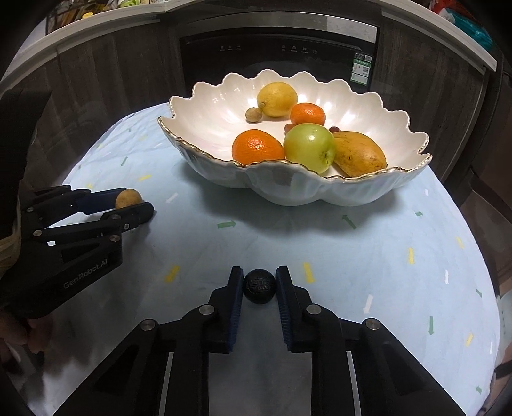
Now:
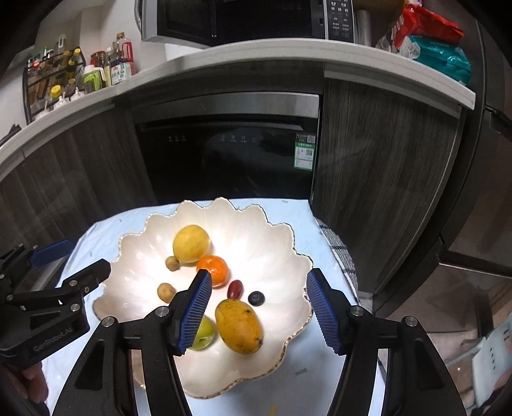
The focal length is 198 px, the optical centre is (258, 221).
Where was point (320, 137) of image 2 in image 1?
[374, 62]
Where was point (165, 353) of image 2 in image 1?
on the gripper
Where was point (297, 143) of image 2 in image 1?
[355, 60]
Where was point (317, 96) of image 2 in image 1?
[375, 27]
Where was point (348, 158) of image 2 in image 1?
[398, 81]
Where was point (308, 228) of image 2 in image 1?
hidden
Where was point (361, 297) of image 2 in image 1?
hidden
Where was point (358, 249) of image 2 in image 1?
hidden
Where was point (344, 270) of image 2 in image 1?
hidden
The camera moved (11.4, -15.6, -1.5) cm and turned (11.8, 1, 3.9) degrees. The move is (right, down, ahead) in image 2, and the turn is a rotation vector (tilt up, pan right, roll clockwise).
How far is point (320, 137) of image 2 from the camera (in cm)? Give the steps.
In image 1: (374, 62)
Lens distortion: too large to triangulate
Depth ≈ 37.3 cm
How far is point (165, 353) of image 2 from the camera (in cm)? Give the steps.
In image 1: it moves with the camera, so can't triangulate
Depth ≈ 5.2 cm
